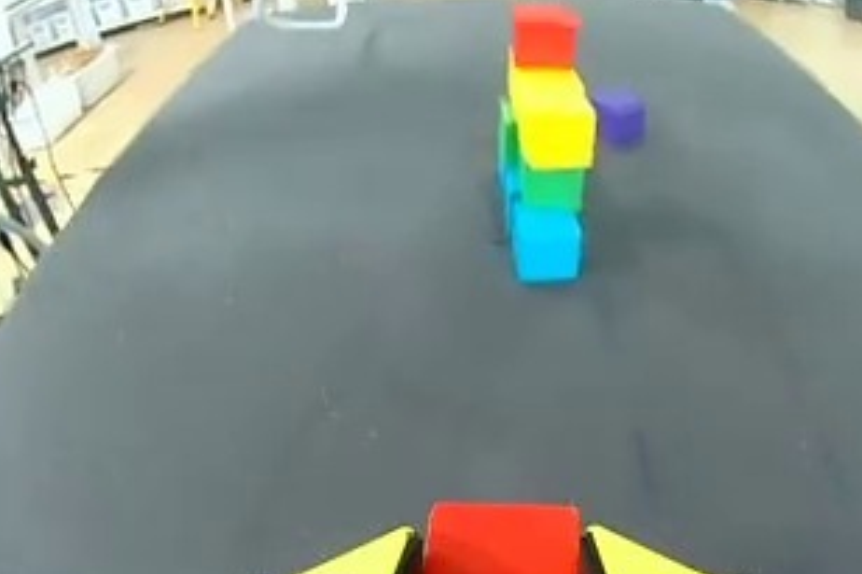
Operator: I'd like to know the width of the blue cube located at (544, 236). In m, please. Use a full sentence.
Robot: Measured across, the blue cube located at (544, 236) comes to 0.035 m.
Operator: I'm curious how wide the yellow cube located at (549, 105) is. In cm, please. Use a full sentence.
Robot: The yellow cube located at (549, 105) is approximately 3.6 cm in width.
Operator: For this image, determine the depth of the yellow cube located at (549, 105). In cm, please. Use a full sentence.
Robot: The distance from the camera to the yellow cube located at (549, 105) is 25.9 cm.
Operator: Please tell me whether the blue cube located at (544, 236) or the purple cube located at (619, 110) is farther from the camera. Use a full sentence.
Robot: For the blue cube located at (544, 236) versus the purple cube located at (619, 110), the deeper object is the purple cube.
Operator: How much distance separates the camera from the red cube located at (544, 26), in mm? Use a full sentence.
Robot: From where the picture was taken, the red cube located at (544, 26) is about 272 mm away.
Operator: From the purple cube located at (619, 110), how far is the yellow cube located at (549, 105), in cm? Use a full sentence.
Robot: Measured point to point, the purple cube located at (619, 110) and the yellow cube located at (549, 105) are 15.1 cm apart.
